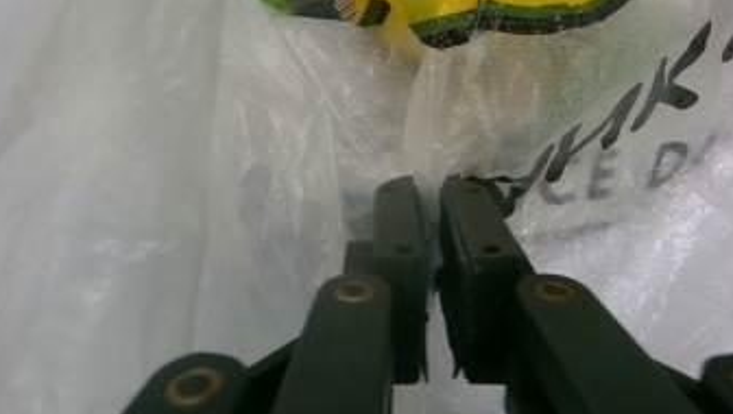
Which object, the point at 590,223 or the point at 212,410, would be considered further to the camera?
the point at 590,223

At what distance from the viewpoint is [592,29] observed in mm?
108

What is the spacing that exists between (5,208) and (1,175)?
1.1 cm

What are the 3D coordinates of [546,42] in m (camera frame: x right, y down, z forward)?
(0.041, -0.038, 0.105)

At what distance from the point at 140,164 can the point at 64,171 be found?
2.2 cm

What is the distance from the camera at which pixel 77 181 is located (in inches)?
5.62

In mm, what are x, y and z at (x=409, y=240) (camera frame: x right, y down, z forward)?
(7, 6, 82)

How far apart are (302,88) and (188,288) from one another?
6.5 cm

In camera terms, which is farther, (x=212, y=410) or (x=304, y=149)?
(x=304, y=149)

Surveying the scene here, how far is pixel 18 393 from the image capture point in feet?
0.41

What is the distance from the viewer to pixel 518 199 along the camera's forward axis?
0.12 meters

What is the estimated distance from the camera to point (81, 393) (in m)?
0.12

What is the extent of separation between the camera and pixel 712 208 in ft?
0.47

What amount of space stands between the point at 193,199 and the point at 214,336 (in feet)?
0.13

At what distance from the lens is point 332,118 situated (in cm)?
13.1

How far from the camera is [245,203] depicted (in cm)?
13.4

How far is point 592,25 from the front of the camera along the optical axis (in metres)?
0.11

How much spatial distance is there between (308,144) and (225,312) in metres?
0.05

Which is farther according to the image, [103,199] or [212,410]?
[103,199]

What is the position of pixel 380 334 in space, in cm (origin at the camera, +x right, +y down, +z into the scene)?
(0.2, 1.6, 6.2)

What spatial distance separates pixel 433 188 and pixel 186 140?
0.262ft
